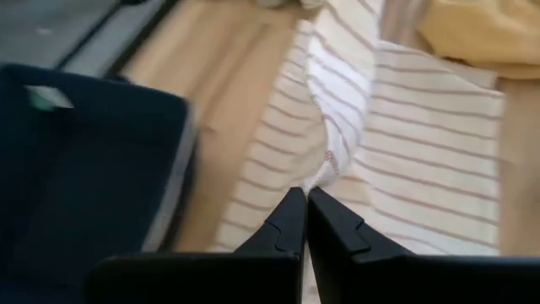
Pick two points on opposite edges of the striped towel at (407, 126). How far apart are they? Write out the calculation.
Physical size ≈ 37.2 cm
Endpoints: (260, 125), (498, 128)
Apparent size = √((498 − 260)² + (128 − 125)²) = 238 px
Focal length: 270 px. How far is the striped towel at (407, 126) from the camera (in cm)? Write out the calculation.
Depth = focal length × physical size ÷ apparent size = 270 × 37.2 ÷ 238 = 42.2 cm
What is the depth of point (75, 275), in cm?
37.4
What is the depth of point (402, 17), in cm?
52.3
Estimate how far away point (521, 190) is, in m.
0.380
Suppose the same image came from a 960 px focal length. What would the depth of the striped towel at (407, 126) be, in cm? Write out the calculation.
Depth = focal length × physical size ÷ apparent size = 960 × 37.2 ÷ 238 = 150.1 cm
